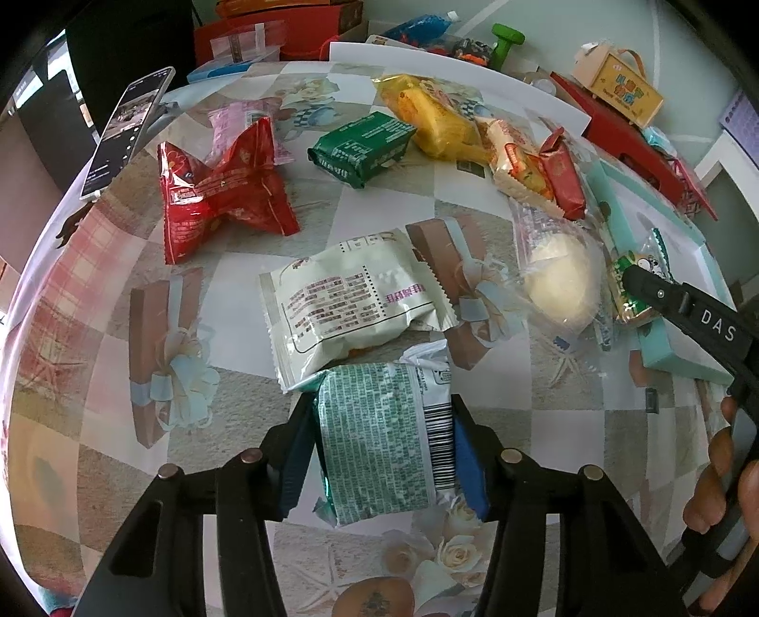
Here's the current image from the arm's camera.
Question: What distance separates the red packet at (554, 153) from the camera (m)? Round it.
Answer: Looking through the camera, the red packet at (554, 153) is about 0.16 meters away.

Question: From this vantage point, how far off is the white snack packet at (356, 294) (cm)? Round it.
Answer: The estimated depth of the white snack packet at (356, 294) from the camera is 13 centimeters.

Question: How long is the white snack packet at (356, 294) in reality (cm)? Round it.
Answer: The physical length of the white snack packet at (356, 294) comes to roughly 8 centimeters.

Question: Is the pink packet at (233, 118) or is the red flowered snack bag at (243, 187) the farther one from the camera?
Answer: Between the pink packet at (233, 118) and the red flowered snack bag at (243, 187), the more distant from the lens is the pink packet.

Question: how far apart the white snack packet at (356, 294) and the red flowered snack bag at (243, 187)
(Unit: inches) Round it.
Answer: The distance of the white snack packet at (356, 294) from the red flowered snack bag at (243, 187) is about 3 inches.

